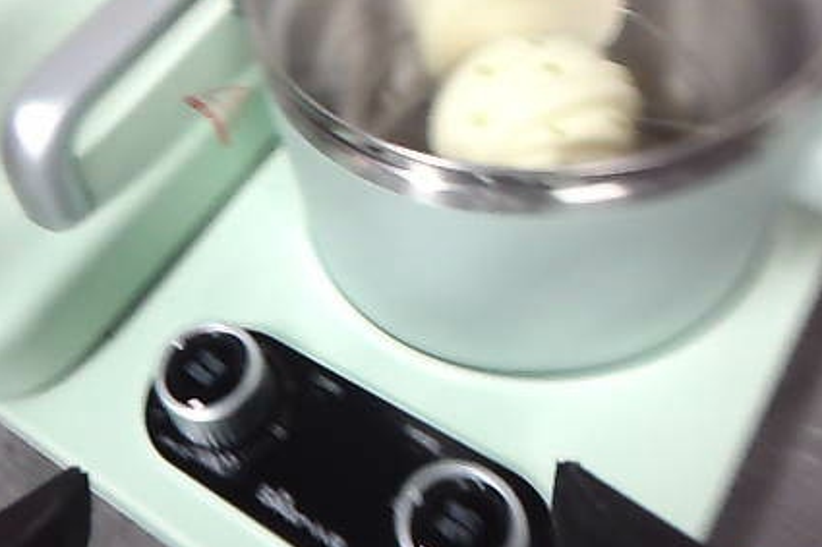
Q: depth of the lidded small steamer at 534,258
No need to be exact.
A: about 212 mm
Q: If I want the fingers aimed exactly at the lidded small steamer at 534,258, how do I shift them without going forward? No need to be exact.
A: 52 mm to the right and 2 mm up
